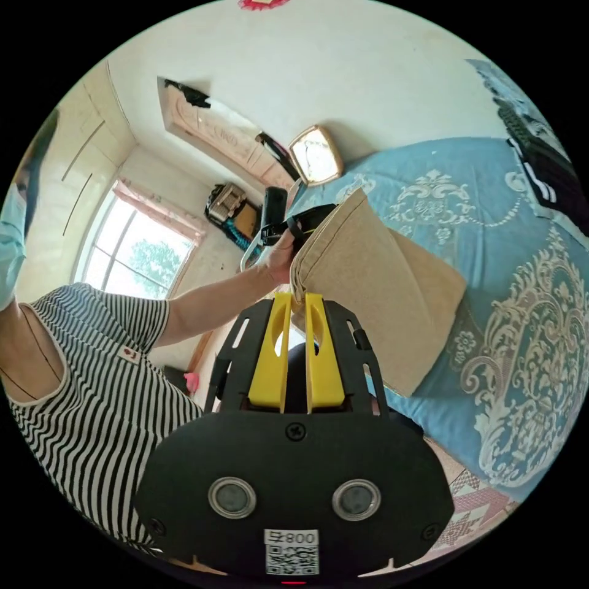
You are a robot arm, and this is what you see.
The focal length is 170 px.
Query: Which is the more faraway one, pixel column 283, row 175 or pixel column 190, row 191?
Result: Pixel column 190, row 191
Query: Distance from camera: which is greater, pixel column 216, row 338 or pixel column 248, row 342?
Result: Pixel column 216, row 338
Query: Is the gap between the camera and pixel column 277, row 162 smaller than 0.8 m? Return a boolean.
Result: False
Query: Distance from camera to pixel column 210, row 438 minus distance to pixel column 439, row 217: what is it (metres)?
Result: -0.34 m
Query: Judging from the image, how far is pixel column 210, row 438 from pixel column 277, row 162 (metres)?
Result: 2.09 m
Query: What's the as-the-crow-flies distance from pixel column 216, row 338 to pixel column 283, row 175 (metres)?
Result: 3.00 m
